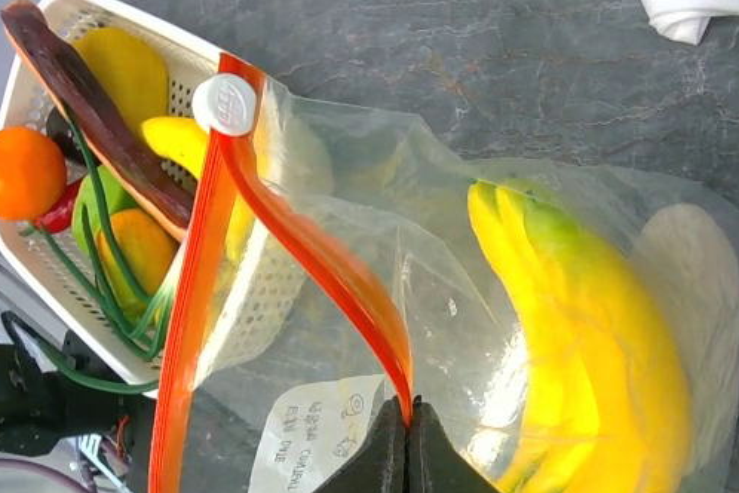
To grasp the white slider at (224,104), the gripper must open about 1.6cm.
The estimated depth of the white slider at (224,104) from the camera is 15.3cm.
